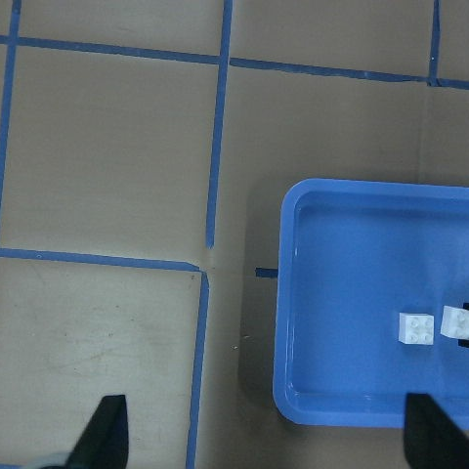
Prompt: how much do we shift the wrist sideways to center the fingers on the white block at (416, 327)
Roughly is fine. Reply in plain English.
Response: The side offset from the fingertips to the white block at (416, 327) works out to 8 inches to the right.

Prompt: How far is the blue tray at (372, 251) laterally from where the fingertips are? Roughly is fine. Reply in plain English.
Response: To be in line with the blue tray at (372, 251), the fingertips should slide 6 inches to the right.

